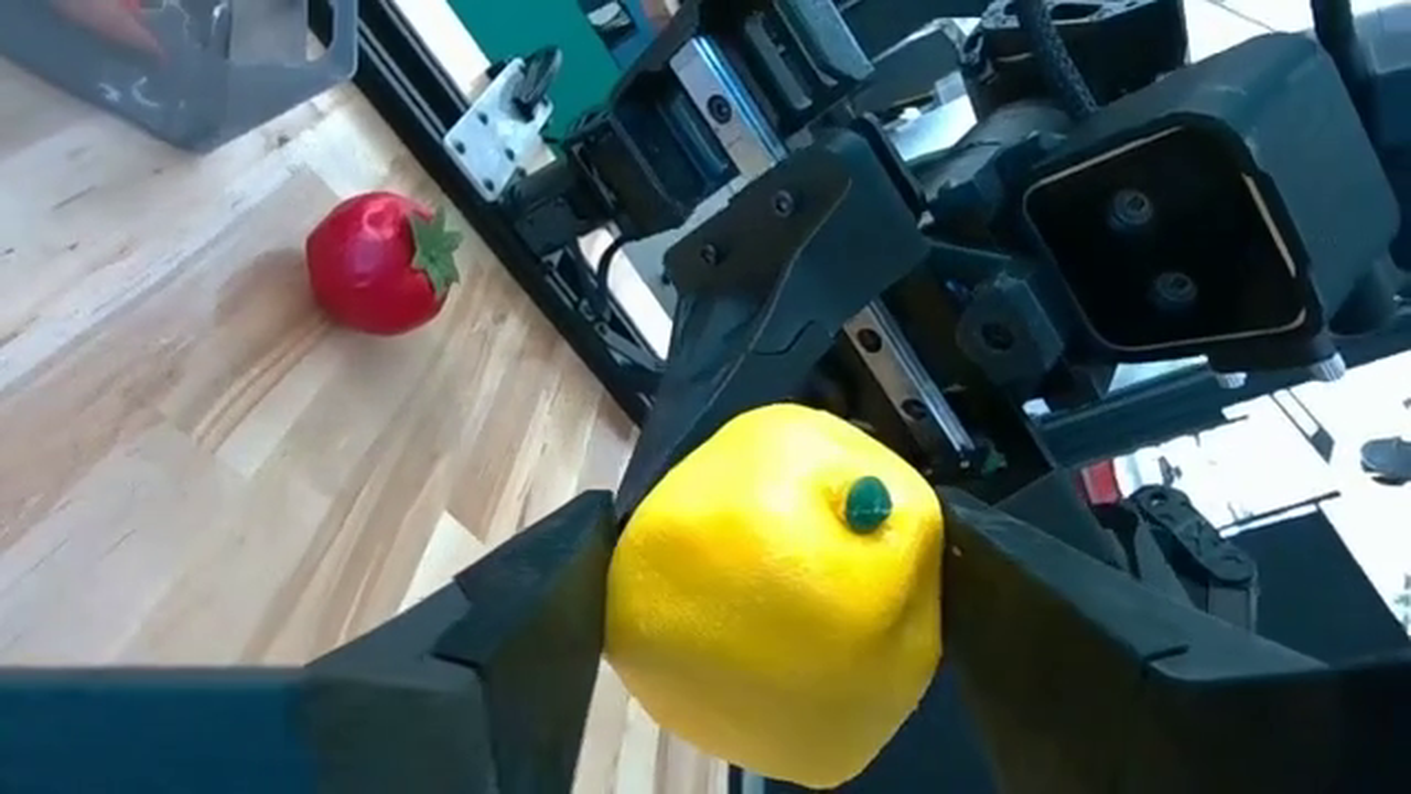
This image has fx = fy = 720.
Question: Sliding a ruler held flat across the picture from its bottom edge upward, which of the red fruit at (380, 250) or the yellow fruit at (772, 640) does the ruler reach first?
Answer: the yellow fruit

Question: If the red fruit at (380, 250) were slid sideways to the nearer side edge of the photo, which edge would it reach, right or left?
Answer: left

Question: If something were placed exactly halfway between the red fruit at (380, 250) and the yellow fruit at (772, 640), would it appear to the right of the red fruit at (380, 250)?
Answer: yes

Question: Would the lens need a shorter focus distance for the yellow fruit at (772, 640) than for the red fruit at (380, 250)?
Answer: yes

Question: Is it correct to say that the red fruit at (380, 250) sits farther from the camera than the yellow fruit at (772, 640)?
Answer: yes

